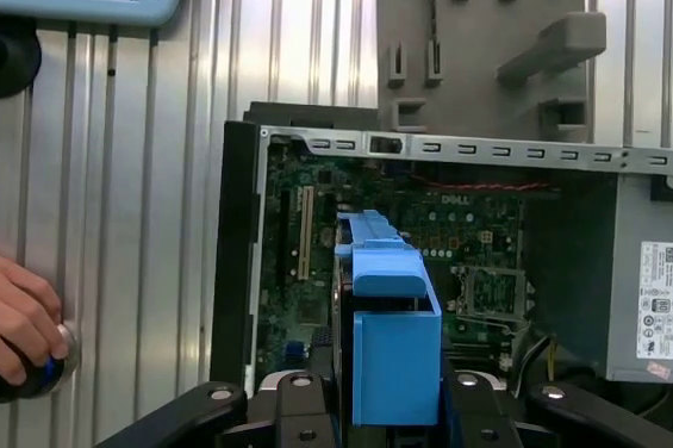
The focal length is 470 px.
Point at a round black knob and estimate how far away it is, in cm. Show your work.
Location: (2, 43)
Edge pixels: (4, 17), (4, 97)
Apparent span = 97 - 17 = 80 px
Physical span ≈ 7.7 cm
Distance = focal length × physical span / apparent span = 470 × 7.7 / 80 = 45.2 cm
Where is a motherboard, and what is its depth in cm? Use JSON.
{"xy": [462, 221], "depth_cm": 45.0}
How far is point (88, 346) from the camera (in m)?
0.46
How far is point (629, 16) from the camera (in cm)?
47.9
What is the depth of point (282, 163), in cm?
44.7
